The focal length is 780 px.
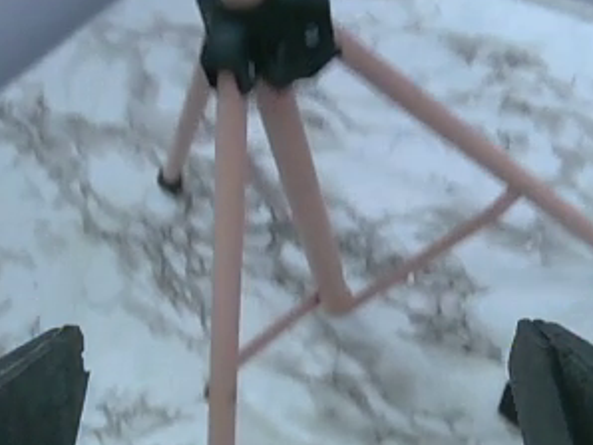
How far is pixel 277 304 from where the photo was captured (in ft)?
1.82

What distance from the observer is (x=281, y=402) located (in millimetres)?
506

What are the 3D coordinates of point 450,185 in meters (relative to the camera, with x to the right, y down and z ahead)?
(0.117, -0.028, 0.588)

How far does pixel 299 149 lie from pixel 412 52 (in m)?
0.35

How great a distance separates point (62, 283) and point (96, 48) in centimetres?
28.3

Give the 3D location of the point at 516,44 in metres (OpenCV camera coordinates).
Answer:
(0.190, -0.154, 0.670)

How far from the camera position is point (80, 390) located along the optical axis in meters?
0.15

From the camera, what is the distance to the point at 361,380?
50.3 centimetres

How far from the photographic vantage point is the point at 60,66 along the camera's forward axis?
0.78 metres

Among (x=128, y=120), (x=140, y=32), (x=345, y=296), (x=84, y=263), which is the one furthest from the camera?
(x=140, y=32)

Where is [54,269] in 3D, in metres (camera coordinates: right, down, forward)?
(-0.188, 0.037, 0.617)

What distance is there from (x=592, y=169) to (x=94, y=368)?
38.8cm

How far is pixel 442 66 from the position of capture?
0.67 m

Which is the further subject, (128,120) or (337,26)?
(128,120)

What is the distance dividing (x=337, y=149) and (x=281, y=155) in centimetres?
26.7

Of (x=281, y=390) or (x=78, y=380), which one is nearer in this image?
(x=78, y=380)

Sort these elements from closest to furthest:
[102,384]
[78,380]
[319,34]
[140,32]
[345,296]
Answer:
[78,380], [319,34], [345,296], [102,384], [140,32]

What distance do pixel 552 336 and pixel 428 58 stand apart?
576 mm

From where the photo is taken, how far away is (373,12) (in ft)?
2.41

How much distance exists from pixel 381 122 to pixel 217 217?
1.070 ft

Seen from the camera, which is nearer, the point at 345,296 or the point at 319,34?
the point at 319,34

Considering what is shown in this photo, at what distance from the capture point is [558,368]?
0.12 metres

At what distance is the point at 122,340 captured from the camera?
56.1cm
